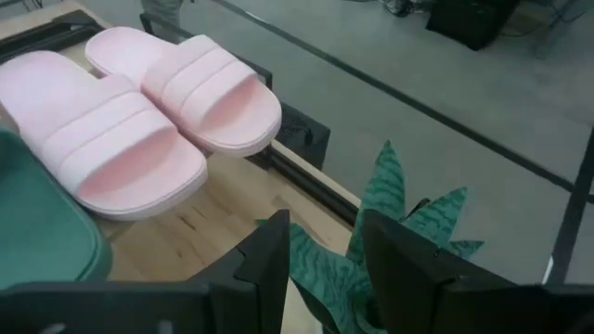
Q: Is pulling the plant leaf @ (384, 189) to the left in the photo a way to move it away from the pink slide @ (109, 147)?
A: No.
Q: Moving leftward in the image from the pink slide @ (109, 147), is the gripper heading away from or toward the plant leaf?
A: Away from.
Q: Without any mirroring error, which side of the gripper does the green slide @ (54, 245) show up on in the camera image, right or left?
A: Left.
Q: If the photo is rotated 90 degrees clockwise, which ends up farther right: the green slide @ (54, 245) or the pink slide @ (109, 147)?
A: The pink slide.
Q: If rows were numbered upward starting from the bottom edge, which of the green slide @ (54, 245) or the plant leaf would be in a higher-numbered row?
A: The plant leaf.
